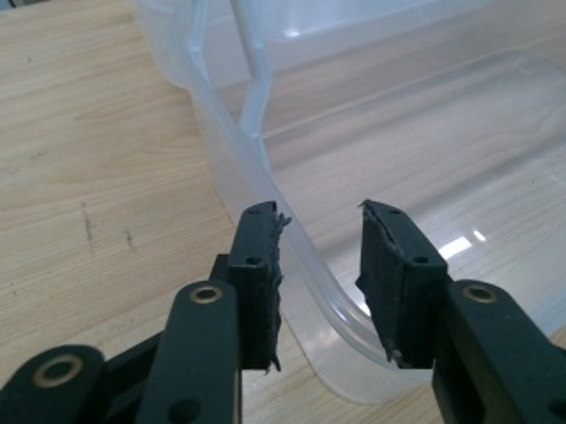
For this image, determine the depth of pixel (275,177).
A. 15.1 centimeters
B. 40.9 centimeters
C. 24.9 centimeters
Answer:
C. 24.9 centimeters
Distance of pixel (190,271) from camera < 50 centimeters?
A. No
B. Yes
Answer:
B. Yes
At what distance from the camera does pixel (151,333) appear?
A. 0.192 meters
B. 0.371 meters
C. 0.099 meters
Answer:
A. 0.192 meters
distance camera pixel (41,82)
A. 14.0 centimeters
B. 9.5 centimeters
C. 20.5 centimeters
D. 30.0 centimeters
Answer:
D. 30.0 centimeters
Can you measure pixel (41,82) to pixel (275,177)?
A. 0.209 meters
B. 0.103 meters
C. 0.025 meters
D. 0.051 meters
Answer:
A. 0.209 meters
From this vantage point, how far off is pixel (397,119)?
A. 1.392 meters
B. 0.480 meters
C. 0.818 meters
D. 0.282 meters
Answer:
D. 0.282 meters
